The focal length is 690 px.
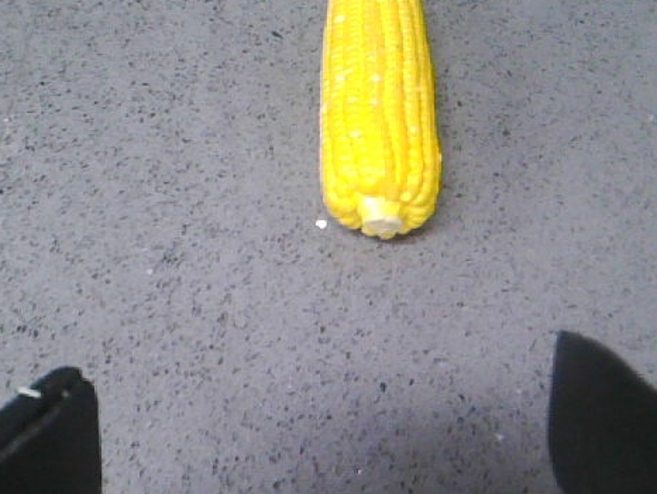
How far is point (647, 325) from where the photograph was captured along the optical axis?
295 mm

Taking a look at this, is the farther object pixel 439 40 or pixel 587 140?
pixel 439 40

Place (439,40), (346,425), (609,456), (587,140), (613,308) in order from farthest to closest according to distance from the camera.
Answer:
(439,40) > (587,140) > (613,308) > (346,425) > (609,456)

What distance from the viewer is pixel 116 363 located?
0.276m

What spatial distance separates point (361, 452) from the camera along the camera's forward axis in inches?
10.50

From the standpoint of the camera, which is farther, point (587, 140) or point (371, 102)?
point (587, 140)

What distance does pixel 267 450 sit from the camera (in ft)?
0.869

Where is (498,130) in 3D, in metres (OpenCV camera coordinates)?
(0.082, -0.056, 0.334)

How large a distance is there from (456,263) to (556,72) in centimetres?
12.2

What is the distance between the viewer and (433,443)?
0.885ft

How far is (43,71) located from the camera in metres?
0.334

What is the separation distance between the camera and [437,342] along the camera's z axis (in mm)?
287

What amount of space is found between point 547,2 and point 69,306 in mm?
285

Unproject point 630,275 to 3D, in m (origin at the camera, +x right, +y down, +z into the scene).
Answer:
(0.130, 0.012, 0.304)

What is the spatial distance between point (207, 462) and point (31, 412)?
176 millimetres

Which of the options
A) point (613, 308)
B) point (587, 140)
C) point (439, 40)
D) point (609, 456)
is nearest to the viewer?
point (609, 456)

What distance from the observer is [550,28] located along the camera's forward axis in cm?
36.3

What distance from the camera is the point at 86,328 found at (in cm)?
28.1

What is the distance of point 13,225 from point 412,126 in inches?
6.90

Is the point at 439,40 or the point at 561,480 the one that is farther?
the point at 439,40

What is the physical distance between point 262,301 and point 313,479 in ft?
0.238

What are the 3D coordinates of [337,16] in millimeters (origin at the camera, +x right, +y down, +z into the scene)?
(4, -105, 313)

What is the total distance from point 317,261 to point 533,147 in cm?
11.9
